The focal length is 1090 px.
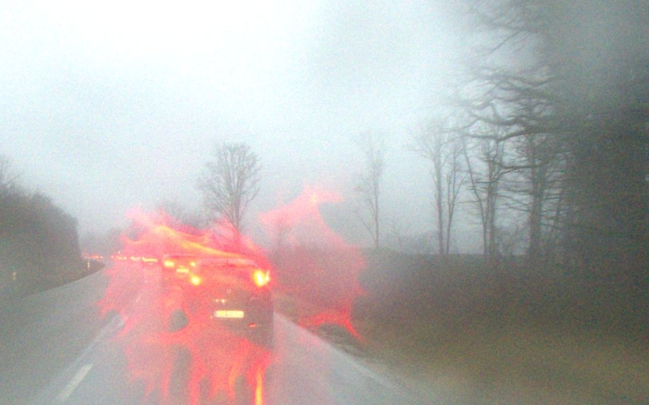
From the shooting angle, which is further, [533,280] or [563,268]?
[533,280]

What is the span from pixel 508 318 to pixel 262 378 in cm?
1122

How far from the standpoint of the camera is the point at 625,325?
19.1 m

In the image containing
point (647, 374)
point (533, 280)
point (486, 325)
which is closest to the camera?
point (647, 374)

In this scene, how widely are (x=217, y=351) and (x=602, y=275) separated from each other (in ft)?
31.6

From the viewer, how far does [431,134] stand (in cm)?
3187

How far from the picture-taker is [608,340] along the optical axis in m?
19.1

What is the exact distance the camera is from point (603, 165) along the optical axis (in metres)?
23.8

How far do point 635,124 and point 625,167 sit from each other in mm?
6233

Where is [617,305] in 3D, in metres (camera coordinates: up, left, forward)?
(-1.69, -4.96, 19.06)

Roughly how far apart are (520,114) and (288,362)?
32.3 ft

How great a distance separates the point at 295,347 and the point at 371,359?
246cm

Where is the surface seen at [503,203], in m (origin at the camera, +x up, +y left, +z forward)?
(-0.04, -4.39, 27.50)

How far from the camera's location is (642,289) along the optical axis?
18878 millimetres

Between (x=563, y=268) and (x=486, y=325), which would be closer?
(x=563, y=268)

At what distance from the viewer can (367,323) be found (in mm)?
24398

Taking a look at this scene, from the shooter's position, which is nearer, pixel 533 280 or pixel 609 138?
pixel 609 138

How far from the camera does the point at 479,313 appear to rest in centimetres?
2877

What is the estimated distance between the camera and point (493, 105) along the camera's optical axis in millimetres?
29895

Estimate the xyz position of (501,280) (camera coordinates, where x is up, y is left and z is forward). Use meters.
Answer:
(-1.95, -4.58, 28.82)

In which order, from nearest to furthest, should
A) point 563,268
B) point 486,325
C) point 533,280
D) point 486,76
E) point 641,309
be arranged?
point 641,309, point 563,268, point 533,280, point 486,325, point 486,76

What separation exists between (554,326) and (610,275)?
15.7 feet

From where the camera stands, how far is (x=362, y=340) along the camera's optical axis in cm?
1966
